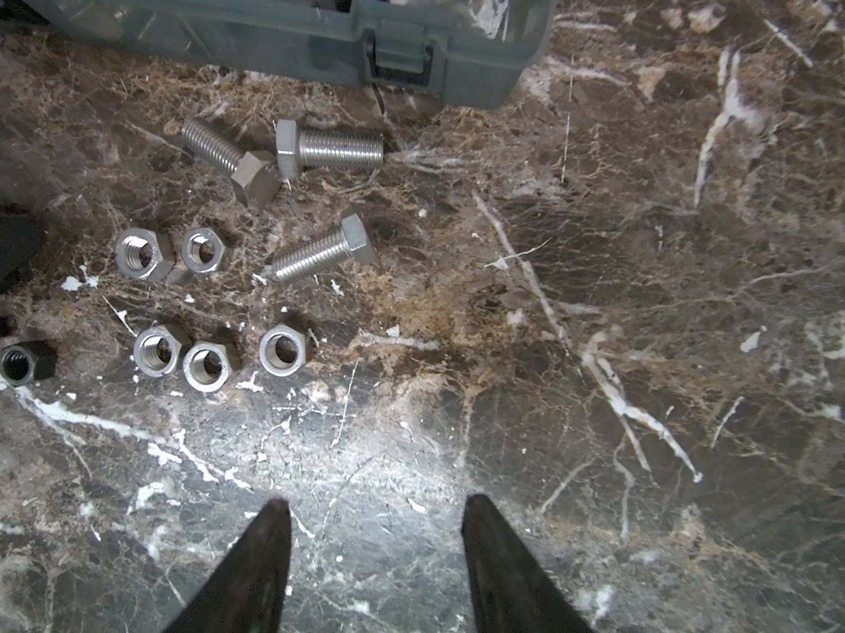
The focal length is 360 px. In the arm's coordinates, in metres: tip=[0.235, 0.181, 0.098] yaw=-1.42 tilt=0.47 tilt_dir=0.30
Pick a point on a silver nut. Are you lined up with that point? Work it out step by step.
Silver nut: pixel (162, 346)
Spot straight below the gripper: (391, 418)
Gap right in the picture ≈ -0.123 m
Gap up in the picture ≈ 0.033 m
Picture right, in the arm's axes = (cos(yaw), sin(yaw)) = (cos(-1.42), sin(-1.42)) = (0.150, -0.989)
Picture up, in the arm's axes = (-sin(yaw), cos(yaw)) = (0.989, 0.150)
Move = gap right * picture right + gap up * picture up = -0.123 * (0.150, -0.989) + 0.033 * (0.989, 0.150) = (0.014, 0.127) m
Target = tip + move = (0.235, 0.181) + (0.014, 0.127) = (0.249, 0.308) m
Distance to move = sqrt(0.014^2 + 0.127^2) = 0.128 m
Lined up (within 0.02 m)? 0.128 >= 0.02, so no
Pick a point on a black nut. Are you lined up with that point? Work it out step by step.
Black nut: pixel (28, 359)
Spot straight below the gripper: (391, 418)
Gap right in the picture ≈ -0.189 m
Gap up in the picture ≈ 0.027 m
Picture right, in the arm's axes = (cos(yaw), sin(yaw)) = (cos(-1.42), sin(-1.42)) = (0.150, -0.989)
Picture up, in the arm's axes = (-sin(yaw), cos(yaw)) = (0.989, 0.150)
Move = gap right * picture right + gap up * picture up = -0.189 * (0.150, -0.989) + 0.027 * (0.989, 0.150) = (-0.002, 0.191) m
Target = tip + move = (0.235, 0.181) + (-0.002, 0.191) = (0.233, 0.372) m
Distance to move = sqrt((-0.002)^2 + 0.191^2) = 0.191 m
Lined up (within 0.02 m)? 0.191 >= 0.02, so no
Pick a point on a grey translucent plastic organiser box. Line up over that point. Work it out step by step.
Grey translucent plastic organiser box: pixel (401, 45)
Spot straight below the gripper: (391, 418)
Gap right in the picture ≈ 0.004 m
Gap up in the picture ≈ 0.148 m
Picture right, in the arm's axes = (cos(yaw), sin(yaw)) = (cos(-1.42), sin(-1.42)) = (0.150, -0.989)
Picture up, in the arm's axes = (-sin(yaw), cos(yaw)) = (0.989, 0.150)
Move = gap right * picture right + gap up * picture up = 0.004 * (0.150, -0.989) + 0.148 * (0.989, 0.150) = (0.147, 0.018) m
Target = tip + move = (0.235, 0.181) + (0.147, 0.018) = (0.382, 0.199) m
Distance to move = sqrt(0.147^2 + 0.018^2) = 0.148 m
Lined up already (within 0.02 m)? 0.148 >= 0.02, so no
